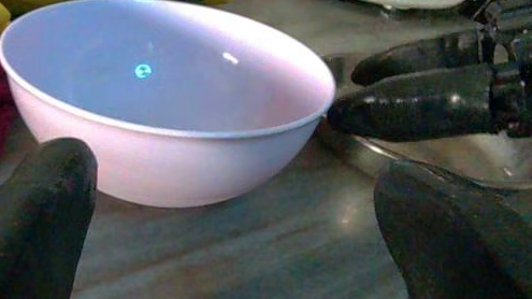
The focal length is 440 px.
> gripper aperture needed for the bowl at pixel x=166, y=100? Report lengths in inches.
4.3 in wide.
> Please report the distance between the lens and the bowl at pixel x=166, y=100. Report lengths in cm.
It's about 23.8 cm away.
